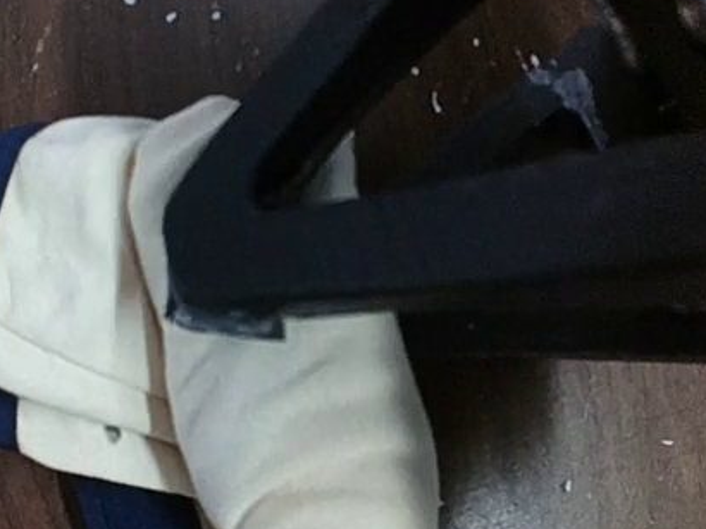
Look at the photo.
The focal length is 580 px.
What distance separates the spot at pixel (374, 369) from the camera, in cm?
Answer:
7.6 centimetres
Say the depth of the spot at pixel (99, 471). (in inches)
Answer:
3.1 inches
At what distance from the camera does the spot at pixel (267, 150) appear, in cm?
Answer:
6.1 centimetres
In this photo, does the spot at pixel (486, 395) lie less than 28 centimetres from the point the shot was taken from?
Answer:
yes
